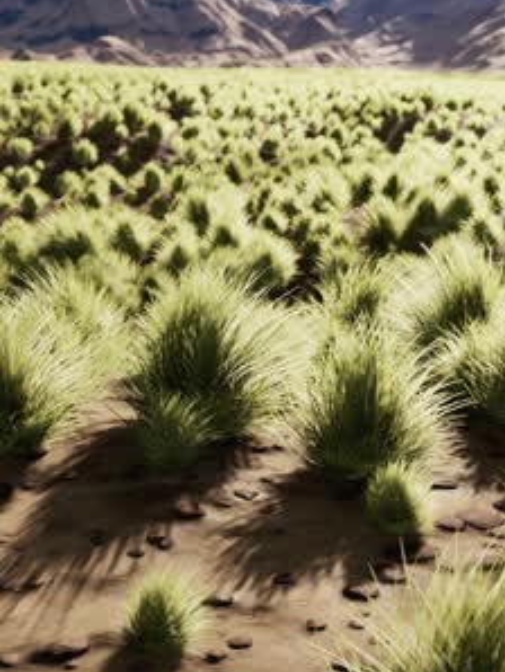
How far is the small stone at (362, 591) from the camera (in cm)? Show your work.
Edge pixels: (342, 592), (379, 592)
Physical size ≈ 13.9 cm
Size in the image = 379 - 342 = 37 px
Focal length ≈ 900 px
Depth = focal length * physical size / size in the image = 900 * 13.9 / 37 = 338.1 cm
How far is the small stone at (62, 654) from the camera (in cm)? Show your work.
Edge pixels: (30, 654), (86, 654)
Physical size ≈ 18.8 cm
Size in the image = 86 - 30 = 56 px
Depth = focal length * physical size / size in the image = 900 * 18.8 / 56 = 302.1 cm
